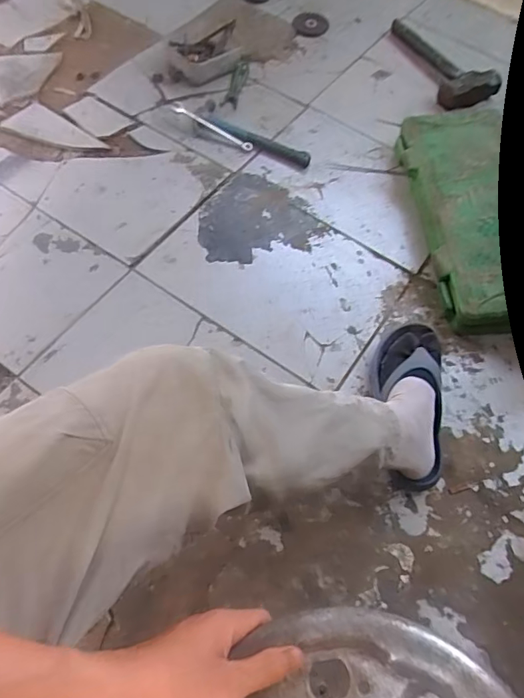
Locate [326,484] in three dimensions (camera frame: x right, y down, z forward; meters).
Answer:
(0.066, 0.140, 0.509)

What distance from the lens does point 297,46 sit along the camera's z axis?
1136mm

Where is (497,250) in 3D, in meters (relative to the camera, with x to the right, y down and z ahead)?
(0.381, -0.160, 0.799)

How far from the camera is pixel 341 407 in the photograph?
531mm

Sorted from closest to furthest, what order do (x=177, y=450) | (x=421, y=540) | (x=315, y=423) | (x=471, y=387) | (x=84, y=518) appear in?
(x=84, y=518)
(x=177, y=450)
(x=315, y=423)
(x=421, y=540)
(x=471, y=387)

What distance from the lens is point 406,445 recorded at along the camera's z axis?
61.5 cm

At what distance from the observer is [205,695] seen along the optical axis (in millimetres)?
307

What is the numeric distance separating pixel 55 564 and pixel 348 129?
3.179 ft

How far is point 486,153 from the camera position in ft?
2.904

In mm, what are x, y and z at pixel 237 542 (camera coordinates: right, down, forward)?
(-33, 255, 652)

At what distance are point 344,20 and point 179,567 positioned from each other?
1.246 metres

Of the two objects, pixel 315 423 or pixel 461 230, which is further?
pixel 461 230

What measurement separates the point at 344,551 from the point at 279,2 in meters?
1.238

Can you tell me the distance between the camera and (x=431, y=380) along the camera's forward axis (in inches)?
26.98

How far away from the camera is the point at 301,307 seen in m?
0.829

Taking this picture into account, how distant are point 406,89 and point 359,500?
89.3 centimetres

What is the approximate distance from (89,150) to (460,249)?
2.386 feet

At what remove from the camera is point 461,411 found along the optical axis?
2.485 feet

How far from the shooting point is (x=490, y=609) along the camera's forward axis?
2.070 feet

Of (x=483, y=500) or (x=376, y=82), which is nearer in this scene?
(x=483, y=500)

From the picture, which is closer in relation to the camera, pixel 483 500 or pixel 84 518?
pixel 84 518

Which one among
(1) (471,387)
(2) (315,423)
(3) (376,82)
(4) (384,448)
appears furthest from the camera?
(3) (376,82)

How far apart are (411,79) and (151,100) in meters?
0.566
